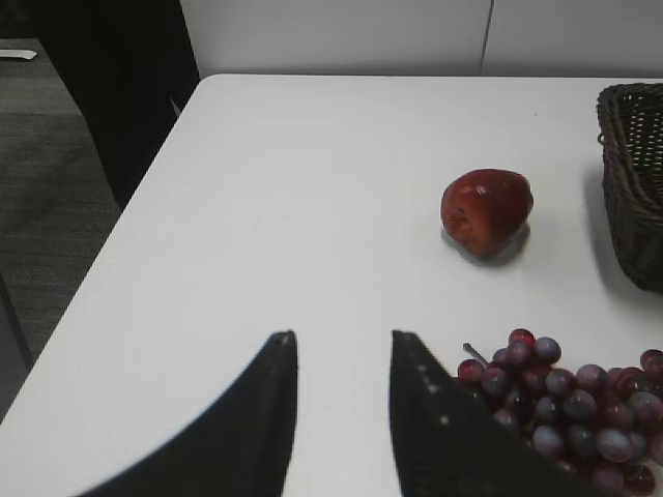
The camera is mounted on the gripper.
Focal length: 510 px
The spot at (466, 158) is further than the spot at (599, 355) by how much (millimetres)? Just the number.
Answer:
163
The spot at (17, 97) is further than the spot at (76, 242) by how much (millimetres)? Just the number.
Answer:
610
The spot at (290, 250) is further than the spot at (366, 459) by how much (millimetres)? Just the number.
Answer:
131
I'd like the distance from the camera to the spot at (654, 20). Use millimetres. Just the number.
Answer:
587
